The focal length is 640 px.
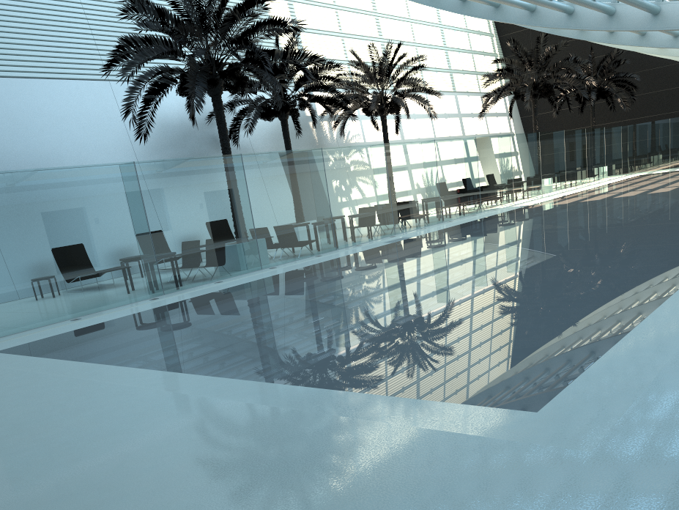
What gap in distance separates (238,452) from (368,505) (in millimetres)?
1303

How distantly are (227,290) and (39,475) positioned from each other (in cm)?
881

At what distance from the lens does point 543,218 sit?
61.1ft

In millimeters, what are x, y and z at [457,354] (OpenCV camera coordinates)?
(1113, 925, 5948)

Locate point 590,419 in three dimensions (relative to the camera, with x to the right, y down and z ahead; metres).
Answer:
(1.60, 1.03, 3.93)

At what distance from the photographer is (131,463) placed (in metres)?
4.23

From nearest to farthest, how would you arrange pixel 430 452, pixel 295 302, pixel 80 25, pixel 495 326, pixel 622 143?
pixel 430 452
pixel 495 326
pixel 295 302
pixel 80 25
pixel 622 143

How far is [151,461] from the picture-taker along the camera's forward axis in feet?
13.8

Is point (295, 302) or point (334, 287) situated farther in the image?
point (334, 287)

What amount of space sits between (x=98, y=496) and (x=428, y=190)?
18.5m

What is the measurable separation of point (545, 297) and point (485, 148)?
17436 millimetres

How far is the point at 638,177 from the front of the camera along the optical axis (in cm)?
3379

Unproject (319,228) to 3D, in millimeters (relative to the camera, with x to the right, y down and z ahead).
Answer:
(-516, -647, 17230)

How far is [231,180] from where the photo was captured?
15018 millimetres

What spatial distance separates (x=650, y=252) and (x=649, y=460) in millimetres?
7745

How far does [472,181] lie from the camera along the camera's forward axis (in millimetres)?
23677

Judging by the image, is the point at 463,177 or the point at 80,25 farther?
the point at 463,177

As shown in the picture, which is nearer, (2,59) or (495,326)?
(495,326)

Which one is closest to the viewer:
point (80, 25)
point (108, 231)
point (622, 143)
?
point (108, 231)

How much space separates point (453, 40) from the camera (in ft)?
127

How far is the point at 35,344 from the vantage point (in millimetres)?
9959

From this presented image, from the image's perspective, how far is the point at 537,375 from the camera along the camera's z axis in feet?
16.4

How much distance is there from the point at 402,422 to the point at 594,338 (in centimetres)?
246
